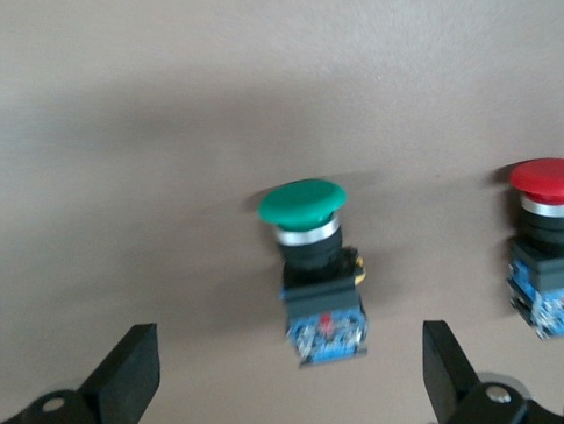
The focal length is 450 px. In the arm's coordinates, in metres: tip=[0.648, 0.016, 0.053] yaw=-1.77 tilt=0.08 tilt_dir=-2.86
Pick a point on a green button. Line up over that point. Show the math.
Green button: at (306, 262)
Where the gripper would land: (291, 297)
Offset right in the image: about 0.007 m
Offset up in the image: about 0.014 m
Image right, in the arm's axes = (cos(yaw), sin(yaw)) = (cos(-1.77), sin(-1.77)) = (-0.198, -0.980)
Image up, in the arm's axes = (-sin(yaw), cos(yaw)) = (0.980, -0.198)
Move = offset right * image right + offset up * image up = 0.007 * (-0.198, -0.980) + 0.014 * (0.980, -0.198) = (0.012, -0.010) m
Target = tip + move = (0.648, 0.016) + (0.012, -0.010) = (0.660, 0.006) m
Distance to move = sqrt(0.012^2 + (-0.010)^2) = 0.016 m
Already lined up (within 0.02 m)? 0.016 < 0.02, so yes
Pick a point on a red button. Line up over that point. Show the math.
Red button: at (557, 235)
Where the gripper would land: (291, 297)
Offset right in the image: about 0.115 m
Offset up in the image: about 0.022 m
Image right, in the arm's axes = (cos(yaw), sin(yaw)) = (cos(-1.77), sin(-1.77)) = (-0.198, -0.980)
Image up, in the arm's axes = (-sin(yaw), cos(yaw)) = (0.980, -0.198)
Move = offset right * image right + offset up * image up = 0.115 * (-0.198, -0.980) + 0.022 * (0.980, -0.198) = (-0.001, -0.117) m
Target = tip + move = (0.648, 0.016) + (-0.001, -0.117) = (0.647, -0.101) m
Distance to move = sqrt((-0.001)^2 + (-0.117)^2) = 0.117 m
Already lined up (within 0.02 m)? 0.117 >= 0.02, so no
